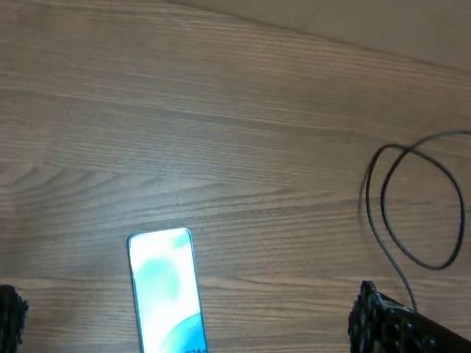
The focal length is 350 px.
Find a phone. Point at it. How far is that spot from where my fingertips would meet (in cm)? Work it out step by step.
Where the fingertips would meet: at (188, 306), depth: about 9.5 cm
Phone: at (161, 250), depth: about 41.3 cm
Forward = object depth - fingertip depth = 41.3 - 9.5 = 31.8 cm
Right of the fingertips: about -3.5 cm
Down from the fingertips: about 4.6 cm
Total distance = sqrt(forward^2 + right^2 + down^2) = sqrt(31.8^2 + (-3.5)^2 + 4.6^2) = 32.3 cm
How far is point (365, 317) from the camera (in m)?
0.093
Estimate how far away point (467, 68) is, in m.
0.645
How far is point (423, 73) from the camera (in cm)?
62.6
